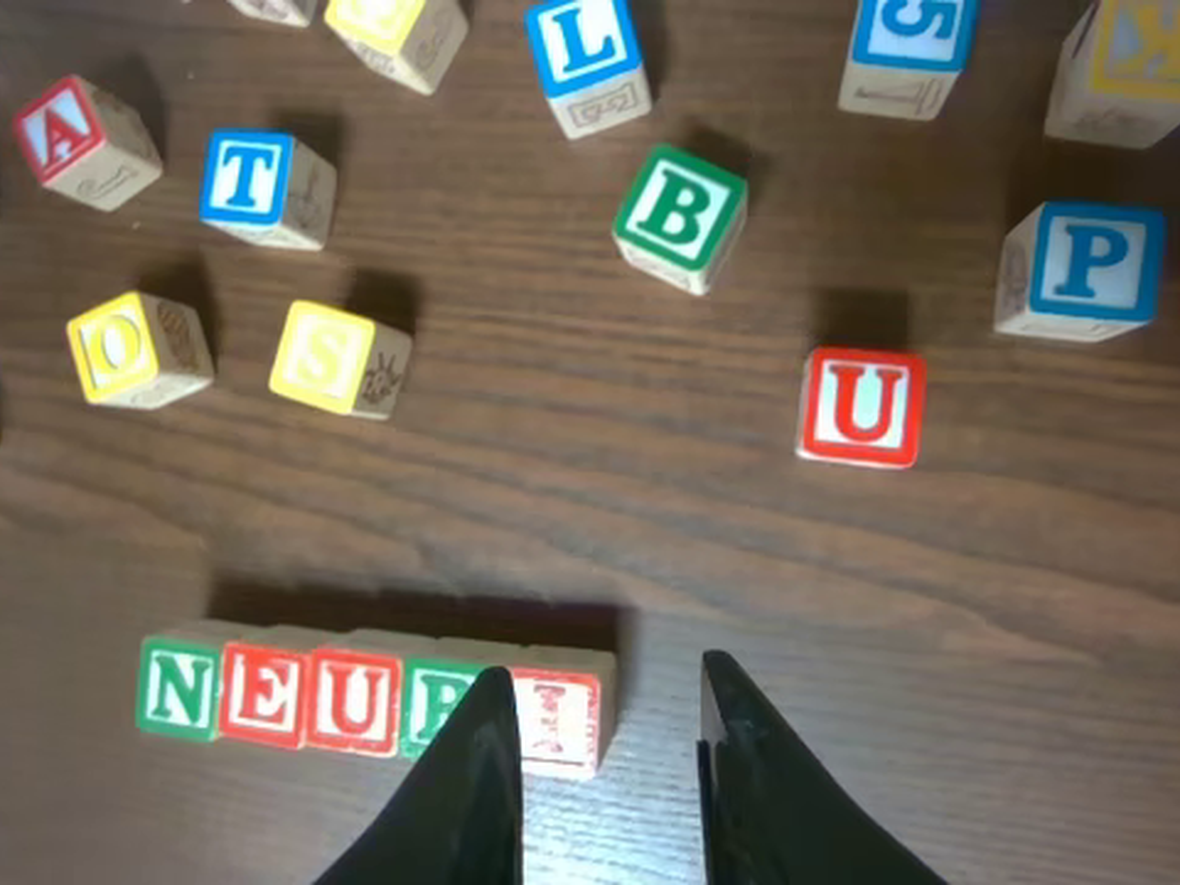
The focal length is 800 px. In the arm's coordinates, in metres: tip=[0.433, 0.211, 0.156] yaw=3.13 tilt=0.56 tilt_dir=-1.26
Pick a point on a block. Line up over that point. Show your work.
Block: pixel (682, 212)
Spot straight below the gripper: (686, 600)
Offset right in the image ≈ 0.002 m
Offset up in the image ≈ 0.113 m
Image right, in the arm's axes = (cos(yaw), sin(yaw)) = (cos(3.13), sin(3.13)) = (-1.000, 0.012)
Image up, in the arm's axes = (-sin(yaw), cos(yaw)) = (-0.012, -1.000)
Move = offset right · image right + offset up · image up = 0.002 · (-1.000, 0.012) + 0.113 · (-0.012, -1.000) = (-0.003, -0.113) m
Goal = tip + move = (0.433, 0.211) + (-0.003, -0.113) = (0.430, 0.098) m
Length of the move = √((-0.003)² + (-0.113)²) = 0.113 m
Lined up already (within 0.02 m)? 0.113 ≥ 0.02, so no
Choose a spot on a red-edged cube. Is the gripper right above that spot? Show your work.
Red-edged cube: pixel (864, 392)
Spot straight below the gripper: (686, 600)
Offset right in the image ≈ 0.050 m
Offset up in the image ≈ 0.061 m
Image right, in the arm's axes = (cos(yaw), sin(yaw)) = (cos(3.13), sin(3.13)) = (-1.000, 0.012)
Image up, in the arm's axes = (-sin(yaw), cos(yaw)) = (-0.012, -1.000)
Move = offset right · image right + offset up · image up = 0.050 · (-1.000, 0.012) + 0.061 · (-0.012, -1.000) = (-0.051, -0.060) m
Goal = tip + move = (0.433, 0.211) + (-0.051, -0.060) = (0.382, 0.151) m
Length of the move = √((-0.051)² + (-0.060)²) = 0.079 m
Lined up (within 0.02 m)? 0.079 ≥ 0.02, so no
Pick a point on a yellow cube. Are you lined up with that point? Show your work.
Yellow cube: pixel (141, 360)
Spot straight below the gripper: (686, 600)
Offset right in the image ≈ -0.175 m
Offset up in the image ≈ 0.076 m
Image right, in the arm's axes = (cos(yaw), sin(yaw)) = (cos(3.13), sin(3.13)) = (-1.000, 0.012)
Image up, in the arm's axes = (-sin(yaw), cos(yaw)) = (-0.012, -1.000)
Move = offset right · image right + offset up · image up = -0.175 · (-1.000, 0.012) + 0.076 · (-0.012, -1.000) = (0.174, -0.078) m
Goal = tip + move = (0.433, 0.211) + (0.174, -0.078) = (0.607, 0.133) m
Length of the move = √(0.174² + (-0.078)²) = 0.191 m
Lined up (within 0.02 m)? 0.191 ≥ 0.02, so no
